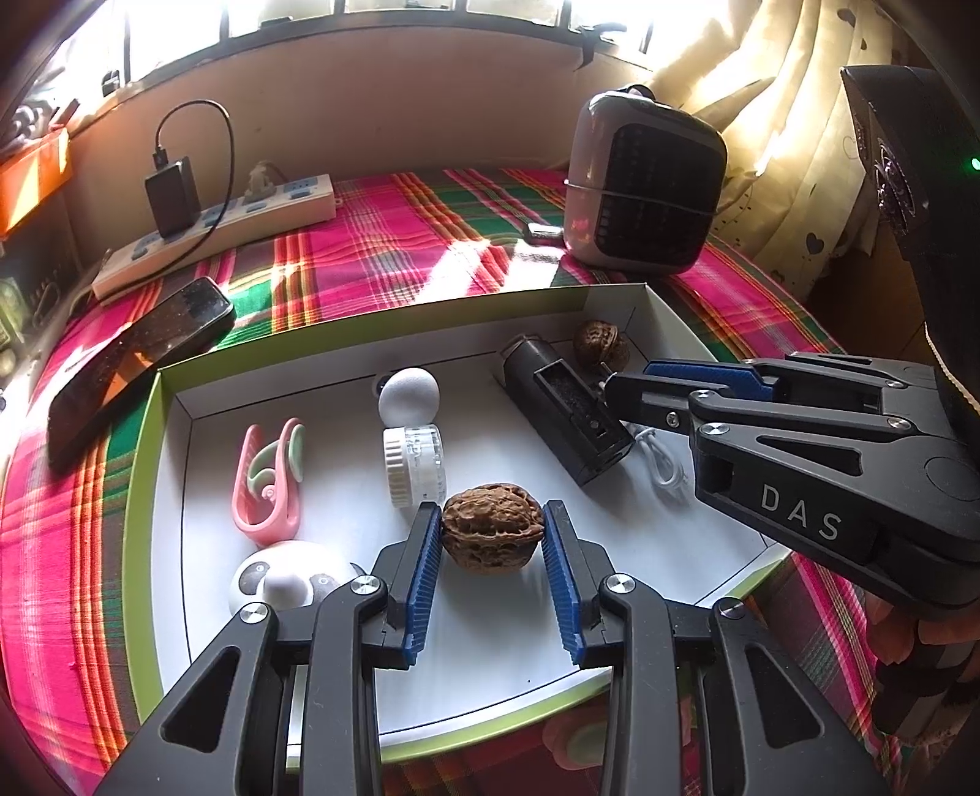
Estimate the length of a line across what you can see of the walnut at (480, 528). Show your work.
Actual span ~ 3.0 cm
Edge pixels: (443, 528), (544, 528)
Span in pixels = 544 - 443 = 101 px
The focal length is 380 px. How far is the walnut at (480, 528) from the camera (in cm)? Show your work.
Distance from the camera = focal length * actual span / span in pixels = 380 * 3.0 / 101 = 11.3 cm
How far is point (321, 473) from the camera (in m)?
0.134
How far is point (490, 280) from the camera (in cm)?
22.7
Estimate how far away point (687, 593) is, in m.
0.118
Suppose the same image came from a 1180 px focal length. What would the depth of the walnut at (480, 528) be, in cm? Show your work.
Distance from the camera = focal length * actual span / span in pixels = 1180 * 3.0 / 101 = 35.0 cm
